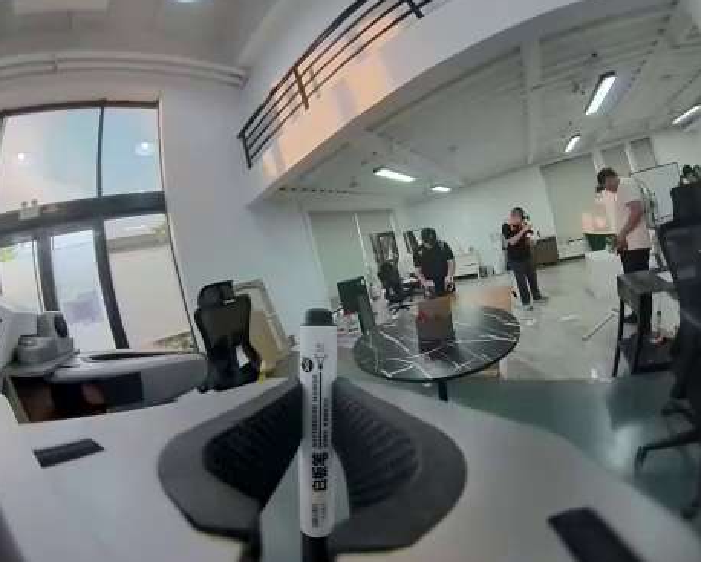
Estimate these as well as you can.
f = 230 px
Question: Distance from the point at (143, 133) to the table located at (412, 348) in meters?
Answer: About 4.52 metres.

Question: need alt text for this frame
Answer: Wrist-camera view of a gripper with a whiteboard marker between its fingers, with people standing in a bright office behind it.

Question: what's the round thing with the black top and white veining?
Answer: It's a round table with a marble-look top.

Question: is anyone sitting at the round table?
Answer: No, nobody's sitting there.

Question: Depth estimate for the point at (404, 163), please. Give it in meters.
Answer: About 3.92 metres.

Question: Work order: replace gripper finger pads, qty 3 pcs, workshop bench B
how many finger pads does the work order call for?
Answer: 3 pcs

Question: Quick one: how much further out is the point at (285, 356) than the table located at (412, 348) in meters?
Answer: About 2.36 metres.

